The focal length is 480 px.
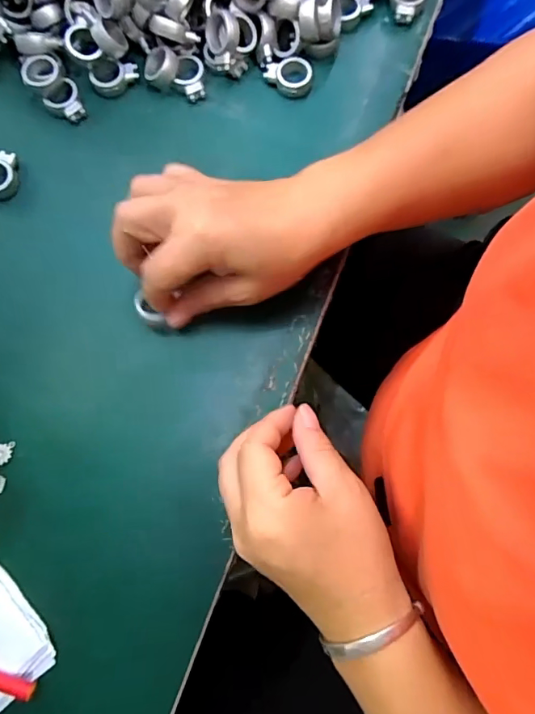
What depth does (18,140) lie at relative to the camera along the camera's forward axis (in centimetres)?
36.2

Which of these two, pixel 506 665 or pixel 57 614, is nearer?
pixel 506 665

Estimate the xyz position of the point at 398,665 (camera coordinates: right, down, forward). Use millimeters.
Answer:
(59, 140, 202)

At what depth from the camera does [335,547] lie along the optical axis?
0.209 m

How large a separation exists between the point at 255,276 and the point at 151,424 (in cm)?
12.2

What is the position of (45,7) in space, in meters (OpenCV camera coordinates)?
(-0.159, -0.249, 0.369)

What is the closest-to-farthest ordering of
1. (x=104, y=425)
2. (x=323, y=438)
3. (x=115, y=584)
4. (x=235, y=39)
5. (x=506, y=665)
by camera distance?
(x=506, y=665) < (x=323, y=438) < (x=115, y=584) < (x=104, y=425) < (x=235, y=39)

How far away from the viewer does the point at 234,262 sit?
0.877 ft

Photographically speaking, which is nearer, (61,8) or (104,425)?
(104,425)

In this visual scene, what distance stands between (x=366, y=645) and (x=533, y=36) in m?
0.344

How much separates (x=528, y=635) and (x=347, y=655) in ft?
0.287

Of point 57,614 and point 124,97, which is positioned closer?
point 57,614

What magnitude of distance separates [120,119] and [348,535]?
1.098 ft

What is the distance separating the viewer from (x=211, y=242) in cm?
26.0

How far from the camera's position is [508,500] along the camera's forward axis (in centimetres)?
17.7

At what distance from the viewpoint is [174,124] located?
36.9cm

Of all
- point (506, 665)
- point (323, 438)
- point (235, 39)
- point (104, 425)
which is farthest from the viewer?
point (235, 39)

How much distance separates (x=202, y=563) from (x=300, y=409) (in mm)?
113

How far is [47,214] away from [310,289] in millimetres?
195

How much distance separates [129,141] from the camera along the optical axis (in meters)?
0.370

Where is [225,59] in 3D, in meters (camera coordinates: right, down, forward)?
(-0.029, -0.208, 0.356)

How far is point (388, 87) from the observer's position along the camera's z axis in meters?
0.374

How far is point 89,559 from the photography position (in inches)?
11.08
